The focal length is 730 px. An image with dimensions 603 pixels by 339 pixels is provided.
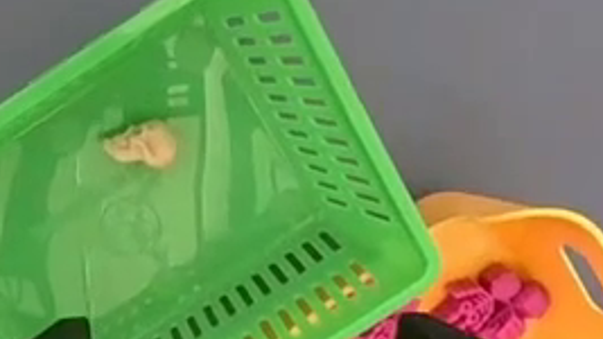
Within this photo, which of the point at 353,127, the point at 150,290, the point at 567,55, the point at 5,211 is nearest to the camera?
the point at 353,127

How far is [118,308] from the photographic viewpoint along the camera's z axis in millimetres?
253

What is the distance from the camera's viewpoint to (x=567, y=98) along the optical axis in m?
0.293

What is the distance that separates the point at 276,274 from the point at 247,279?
0.037ft

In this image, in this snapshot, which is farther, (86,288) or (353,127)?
(86,288)

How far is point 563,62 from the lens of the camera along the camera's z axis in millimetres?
289

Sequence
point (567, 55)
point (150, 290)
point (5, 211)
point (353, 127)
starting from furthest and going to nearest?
point (567, 55) → point (150, 290) → point (5, 211) → point (353, 127)

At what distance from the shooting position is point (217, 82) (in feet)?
0.809

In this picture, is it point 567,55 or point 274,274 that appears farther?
point 567,55

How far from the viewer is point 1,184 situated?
0.754ft

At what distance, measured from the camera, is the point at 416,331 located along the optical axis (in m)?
0.102

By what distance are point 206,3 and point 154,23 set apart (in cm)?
3.1

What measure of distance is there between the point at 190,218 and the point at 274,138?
0.130 feet

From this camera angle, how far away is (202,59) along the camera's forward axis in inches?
9.58

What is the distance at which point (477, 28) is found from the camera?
10.82 inches

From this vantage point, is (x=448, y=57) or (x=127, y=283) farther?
(x=448, y=57)

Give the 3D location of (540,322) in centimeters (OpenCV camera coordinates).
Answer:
(9.0, 5.9, 29.9)

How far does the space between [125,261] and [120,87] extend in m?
0.060

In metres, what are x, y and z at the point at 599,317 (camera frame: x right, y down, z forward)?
(0.102, 0.052, 0.273)

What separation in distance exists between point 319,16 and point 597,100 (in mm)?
113

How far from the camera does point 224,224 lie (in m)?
0.259

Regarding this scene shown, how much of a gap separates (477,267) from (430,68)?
0.079 metres

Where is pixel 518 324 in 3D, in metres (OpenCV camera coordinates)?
(0.080, 0.059, 0.291)
